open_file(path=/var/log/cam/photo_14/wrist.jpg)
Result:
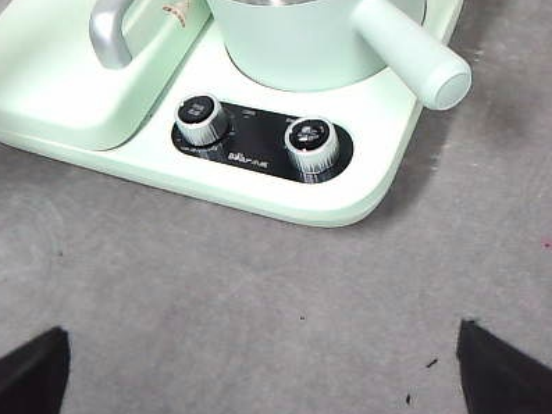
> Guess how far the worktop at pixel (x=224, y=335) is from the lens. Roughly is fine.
~42 cm
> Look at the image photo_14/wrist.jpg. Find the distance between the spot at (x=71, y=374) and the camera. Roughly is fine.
~42 cm
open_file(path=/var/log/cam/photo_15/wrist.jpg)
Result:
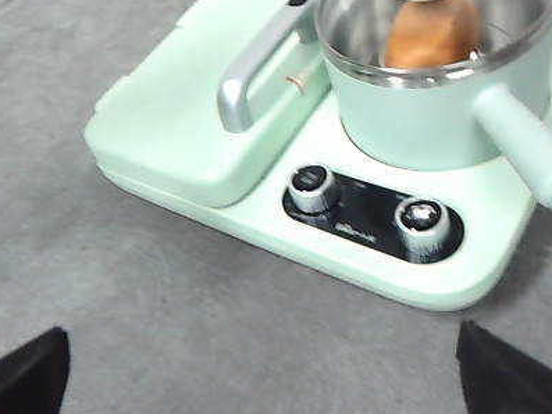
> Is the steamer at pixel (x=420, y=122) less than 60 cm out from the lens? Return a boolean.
True
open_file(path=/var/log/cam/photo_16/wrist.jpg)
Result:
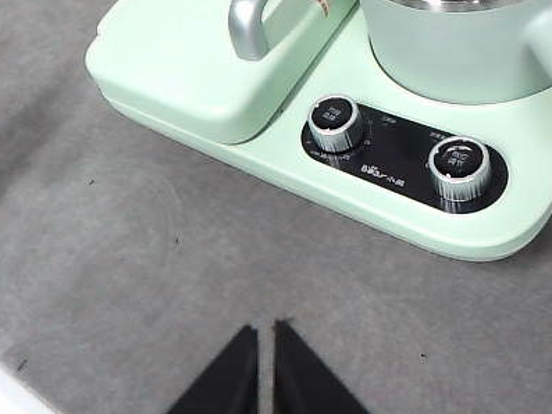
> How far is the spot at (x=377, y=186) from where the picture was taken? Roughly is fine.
~38 cm
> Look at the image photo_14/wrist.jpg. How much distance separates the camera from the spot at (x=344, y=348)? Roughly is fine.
~39 cm
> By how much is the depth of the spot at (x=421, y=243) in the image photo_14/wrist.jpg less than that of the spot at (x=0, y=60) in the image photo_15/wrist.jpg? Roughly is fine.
40 cm
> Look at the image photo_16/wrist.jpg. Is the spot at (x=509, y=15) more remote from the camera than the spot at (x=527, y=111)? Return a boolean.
False
